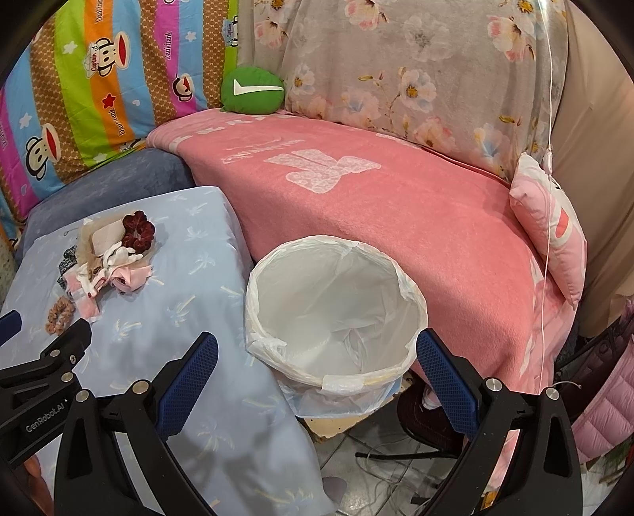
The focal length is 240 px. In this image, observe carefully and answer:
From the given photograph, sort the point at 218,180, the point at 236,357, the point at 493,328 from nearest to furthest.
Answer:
1. the point at 236,357
2. the point at 493,328
3. the point at 218,180

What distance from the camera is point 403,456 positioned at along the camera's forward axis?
1.995 ft

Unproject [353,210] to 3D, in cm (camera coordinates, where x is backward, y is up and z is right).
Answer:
(-44.1, 10.4, 6.4)

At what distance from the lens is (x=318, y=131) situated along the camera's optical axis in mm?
825

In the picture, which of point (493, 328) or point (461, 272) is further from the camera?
point (461, 272)

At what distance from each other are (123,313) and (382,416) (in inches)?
38.15

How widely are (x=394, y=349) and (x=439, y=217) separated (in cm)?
28.6

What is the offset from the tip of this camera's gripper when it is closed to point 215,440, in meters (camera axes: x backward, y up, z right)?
(-0.055, -0.136, -0.104)

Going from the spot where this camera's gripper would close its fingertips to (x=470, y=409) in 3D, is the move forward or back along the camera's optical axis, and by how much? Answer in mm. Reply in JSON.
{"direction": "back", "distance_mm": 68}

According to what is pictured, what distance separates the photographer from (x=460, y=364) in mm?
79

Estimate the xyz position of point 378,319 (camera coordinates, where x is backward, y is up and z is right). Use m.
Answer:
(-0.435, -0.095, 0.109)

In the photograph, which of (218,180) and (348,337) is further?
(218,180)

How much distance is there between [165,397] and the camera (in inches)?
2.48

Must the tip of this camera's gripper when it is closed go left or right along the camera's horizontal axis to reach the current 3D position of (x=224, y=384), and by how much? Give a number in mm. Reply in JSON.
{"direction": "left", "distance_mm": 104}

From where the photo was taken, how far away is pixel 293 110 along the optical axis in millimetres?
1114

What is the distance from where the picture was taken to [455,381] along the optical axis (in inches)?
2.92

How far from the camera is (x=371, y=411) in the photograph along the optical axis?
0.941 feet

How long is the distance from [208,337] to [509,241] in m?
0.59

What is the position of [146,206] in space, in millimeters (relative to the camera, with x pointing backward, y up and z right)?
(-466, 145, -410)

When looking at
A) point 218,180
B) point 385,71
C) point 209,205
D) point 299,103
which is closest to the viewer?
point 209,205

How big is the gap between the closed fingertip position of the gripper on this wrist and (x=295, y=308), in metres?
0.36

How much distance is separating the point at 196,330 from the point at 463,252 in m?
0.44

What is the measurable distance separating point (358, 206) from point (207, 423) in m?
0.42

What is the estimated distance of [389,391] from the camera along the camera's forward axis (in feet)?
0.97

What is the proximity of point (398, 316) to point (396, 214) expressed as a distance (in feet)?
0.64

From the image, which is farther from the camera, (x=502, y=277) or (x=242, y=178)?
(x=242, y=178)

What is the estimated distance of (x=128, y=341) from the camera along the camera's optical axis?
0.793 feet
